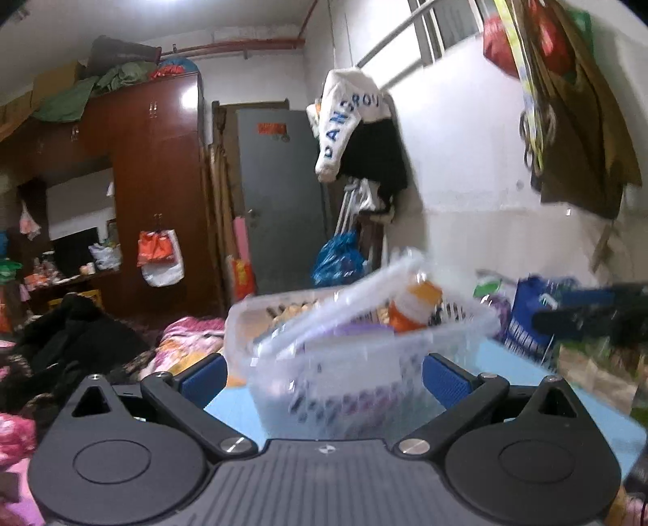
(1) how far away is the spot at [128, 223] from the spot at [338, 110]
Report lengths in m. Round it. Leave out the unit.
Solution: 1.9
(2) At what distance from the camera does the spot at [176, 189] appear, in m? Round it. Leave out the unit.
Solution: 2.1
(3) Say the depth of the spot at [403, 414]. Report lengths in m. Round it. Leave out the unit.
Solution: 0.3
